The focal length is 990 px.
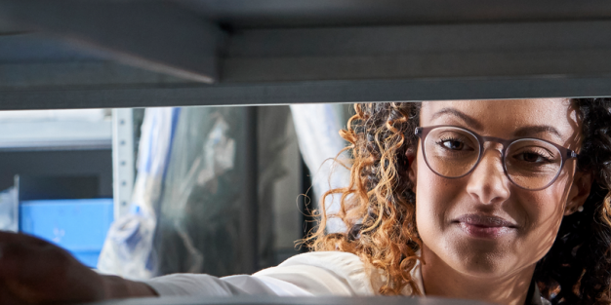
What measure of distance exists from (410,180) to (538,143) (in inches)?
13.7

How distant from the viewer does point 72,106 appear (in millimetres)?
988

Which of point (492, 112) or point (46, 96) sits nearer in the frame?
point (46, 96)

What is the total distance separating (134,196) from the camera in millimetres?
2670

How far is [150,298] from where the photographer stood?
2.40ft

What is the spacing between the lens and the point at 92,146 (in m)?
3.08

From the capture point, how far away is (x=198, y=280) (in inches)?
41.7

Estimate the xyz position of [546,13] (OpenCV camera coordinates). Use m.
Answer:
(0.18, -0.10, 0.71)

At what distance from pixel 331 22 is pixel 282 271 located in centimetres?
75

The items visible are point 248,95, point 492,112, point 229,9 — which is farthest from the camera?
point 492,112

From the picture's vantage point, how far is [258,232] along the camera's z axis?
2.80m

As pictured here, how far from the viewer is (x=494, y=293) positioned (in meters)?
1.59

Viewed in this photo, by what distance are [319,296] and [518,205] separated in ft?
2.63

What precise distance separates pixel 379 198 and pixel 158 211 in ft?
3.49

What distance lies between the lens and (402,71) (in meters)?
0.78

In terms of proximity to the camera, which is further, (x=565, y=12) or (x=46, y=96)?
(x=46, y=96)

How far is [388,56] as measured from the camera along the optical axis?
785 mm

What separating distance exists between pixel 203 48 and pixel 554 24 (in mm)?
265

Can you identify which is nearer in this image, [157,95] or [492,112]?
[157,95]

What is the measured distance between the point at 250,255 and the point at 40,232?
2.24 feet

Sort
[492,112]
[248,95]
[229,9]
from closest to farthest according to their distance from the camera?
[229,9] → [248,95] → [492,112]

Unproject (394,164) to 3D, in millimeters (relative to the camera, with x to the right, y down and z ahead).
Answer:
(155, 20, 1705)

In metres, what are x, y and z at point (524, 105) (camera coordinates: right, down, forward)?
(0.33, -0.07, 1.47)
